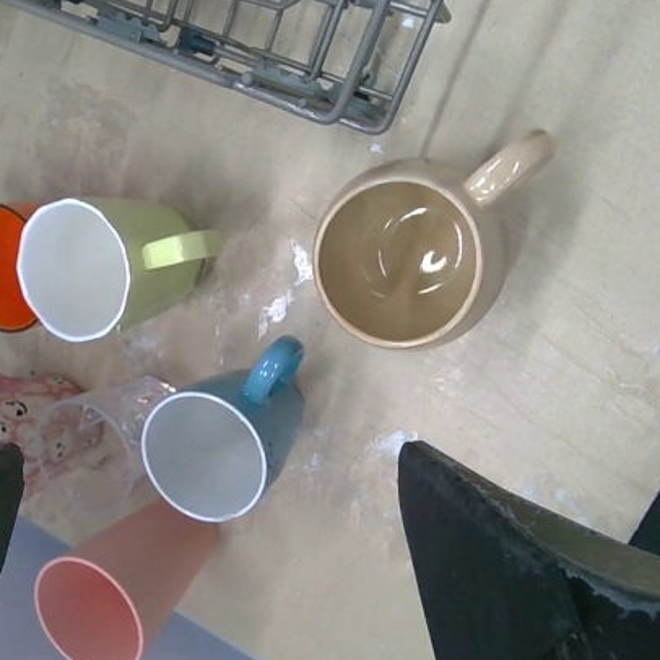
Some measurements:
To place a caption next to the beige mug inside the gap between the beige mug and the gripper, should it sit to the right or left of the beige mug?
left
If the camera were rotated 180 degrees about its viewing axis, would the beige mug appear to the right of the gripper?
no
